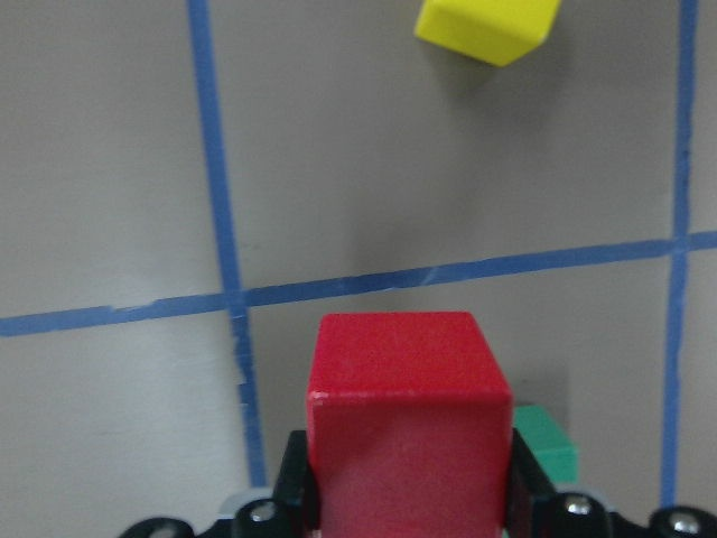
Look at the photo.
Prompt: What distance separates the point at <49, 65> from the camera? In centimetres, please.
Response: About 24.7 centimetres.

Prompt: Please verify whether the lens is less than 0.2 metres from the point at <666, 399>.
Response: No.

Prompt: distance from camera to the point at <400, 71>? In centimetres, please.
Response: About 25.8 centimetres.

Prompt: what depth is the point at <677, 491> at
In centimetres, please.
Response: About 31.1 centimetres.

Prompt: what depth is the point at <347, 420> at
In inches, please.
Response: About 4.7 inches.

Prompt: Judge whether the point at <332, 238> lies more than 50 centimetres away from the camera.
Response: No.

